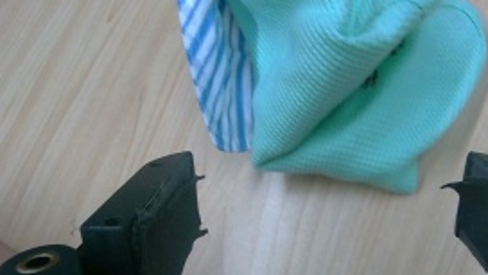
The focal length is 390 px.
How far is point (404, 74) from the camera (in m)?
0.181
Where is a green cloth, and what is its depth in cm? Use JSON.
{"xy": [366, 42], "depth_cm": 14.7}
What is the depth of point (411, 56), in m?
0.184
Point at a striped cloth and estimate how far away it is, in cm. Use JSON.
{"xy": [226, 119], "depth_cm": 19.7}
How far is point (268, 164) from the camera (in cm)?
18.6
